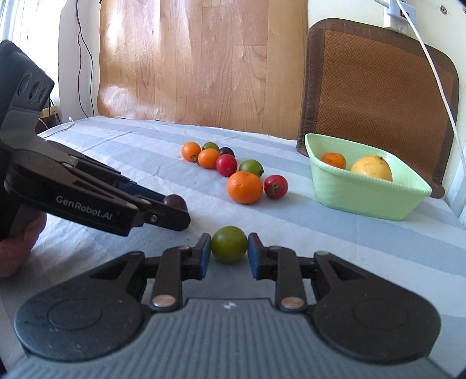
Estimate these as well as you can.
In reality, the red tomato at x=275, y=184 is 2.8 cm wide.
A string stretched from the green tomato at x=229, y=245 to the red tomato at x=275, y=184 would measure 12.1 cm.
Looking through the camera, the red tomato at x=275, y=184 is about 23.6 cm away.
